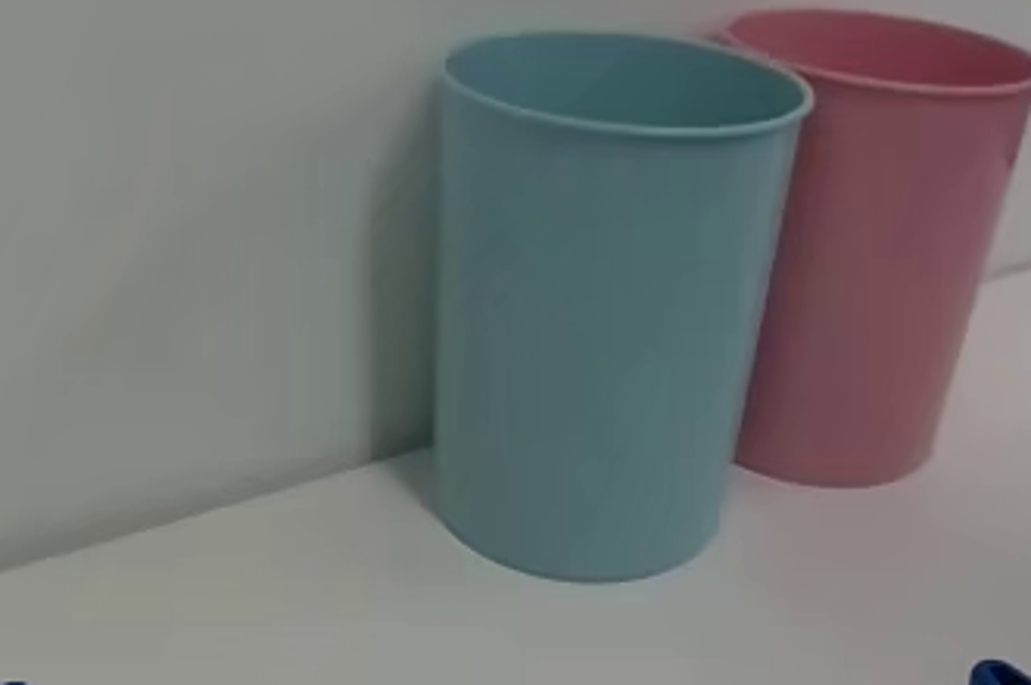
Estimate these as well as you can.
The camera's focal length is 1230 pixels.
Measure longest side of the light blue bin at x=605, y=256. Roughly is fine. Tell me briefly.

around 26 cm

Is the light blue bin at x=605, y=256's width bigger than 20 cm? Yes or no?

No

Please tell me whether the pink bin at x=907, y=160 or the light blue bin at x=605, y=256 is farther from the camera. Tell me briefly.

Looks like the pink bin.

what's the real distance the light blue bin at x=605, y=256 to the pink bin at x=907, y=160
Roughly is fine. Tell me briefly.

About 17 cm apart.

